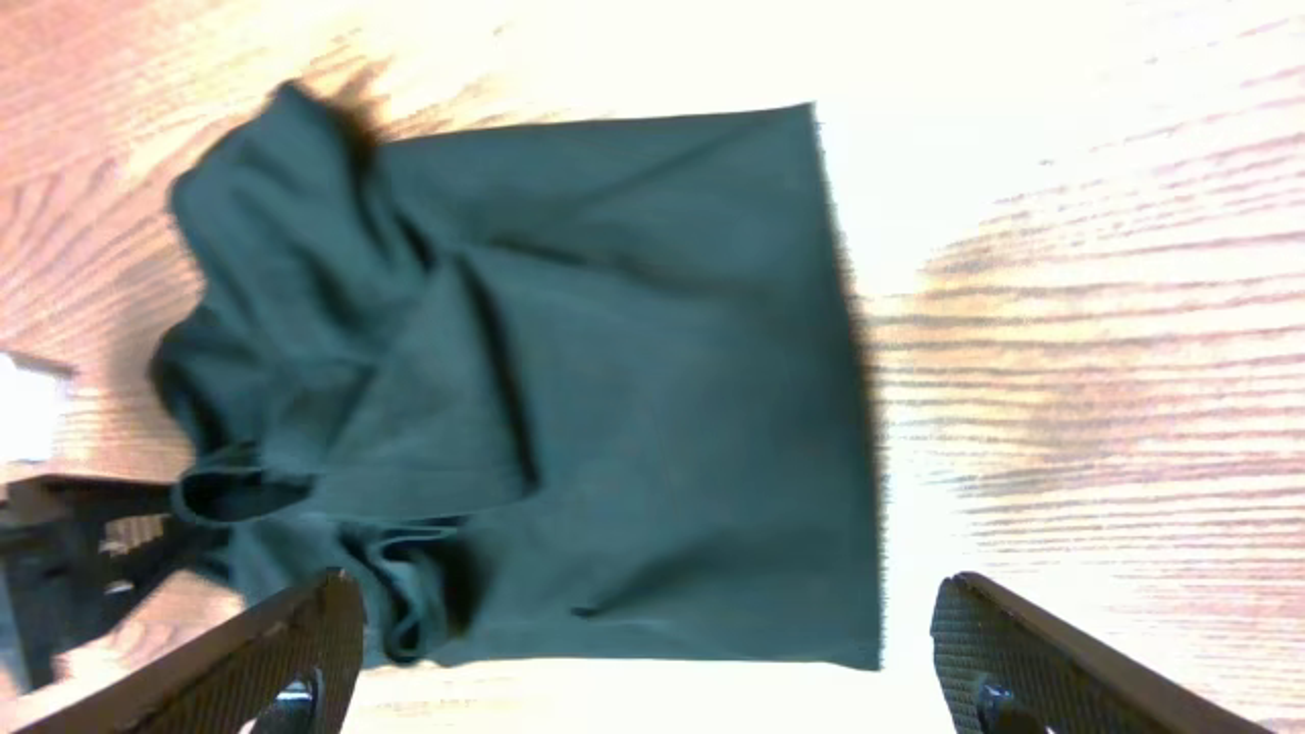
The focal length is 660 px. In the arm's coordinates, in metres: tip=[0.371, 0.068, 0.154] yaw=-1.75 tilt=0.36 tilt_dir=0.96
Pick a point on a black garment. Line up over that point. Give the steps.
Black garment: pixel (510, 376)
Spot straight below the gripper: (792, 344)
Offset right in the image ~ -0.118 m
Offset up in the image ~ -0.023 m
Image right, in the arm's axes = (cos(yaw), sin(yaw)) = (cos(-1.75), sin(-1.75)) = (-0.178, -0.984)
Image up, in the arm's axes = (-sin(yaw), cos(yaw)) = (0.984, -0.178)
Move = offset right * image right + offset up * image up = -0.118 * (-0.178, -0.984) + (-0.023) * (0.984, -0.178) = (-0.002, 0.120) m
Target = tip + move = (0.371, 0.068) + (-0.002, 0.120) = (0.369, 0.188) m
Distance to move = sqrt((-0.002)**2 + 0.120**2) = 0.120 m
Lined up before moving (within 0.02 m)? 0.120 >= 0.02, so no
